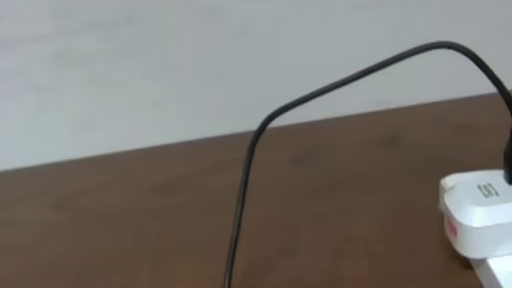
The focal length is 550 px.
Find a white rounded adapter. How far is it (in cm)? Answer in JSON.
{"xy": [504, 217], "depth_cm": 32.1}
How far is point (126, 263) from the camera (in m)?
0.435
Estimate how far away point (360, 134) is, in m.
0.554
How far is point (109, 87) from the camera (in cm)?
60.0
